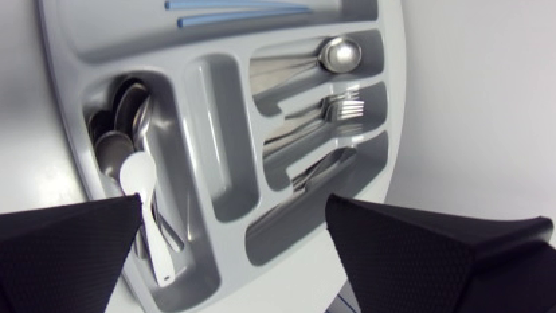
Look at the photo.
**Question:** The spot at (371, 147) or the spot at (77, 237): which one is farther away from the camera?
**Answer:** The spot at (371, 147).

**Question:** distance camera the spot at (422, 14)
Give it in meters.
**Answer:** It's about 0.551 m away.

**Question:** distance camera the spot at (82, 304)
Give it in meters.
**Answer:** Around 0.059 m.

